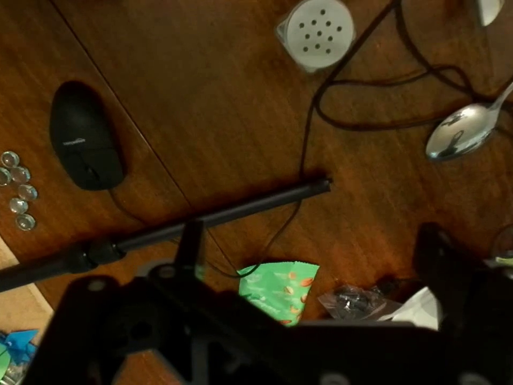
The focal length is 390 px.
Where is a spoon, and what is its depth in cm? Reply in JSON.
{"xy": [464, 131], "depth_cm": 34.2}
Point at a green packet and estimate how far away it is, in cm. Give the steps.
Pixel: (279, 289)
Edge pixels: (238, 271), (306, 296)
Apparent span = sqrt((306 - 238)**2 + (296 - 271)**2) = 72 px
True span ~ 7.9 cm
Depth = focal length * true span / apparent span = 390 * 7.9 / 72 = 42.8 cm
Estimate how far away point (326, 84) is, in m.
0.344
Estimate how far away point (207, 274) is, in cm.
44.0
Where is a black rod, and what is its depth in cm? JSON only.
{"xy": [231, 211], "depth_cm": 38.3}
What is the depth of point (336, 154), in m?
0.368
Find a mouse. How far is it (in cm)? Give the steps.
Pixel: (84, 136)
Edge pixels: (61, 85), (104, 189)
Apparent span = sqrt((104 - 61)**2 + (189 - 85)**2) = 113 px
True span ~ 10.5 cm
Depth = focal length * true span / apparent span = 390 * 10.5 / 113 = 36.2 cm
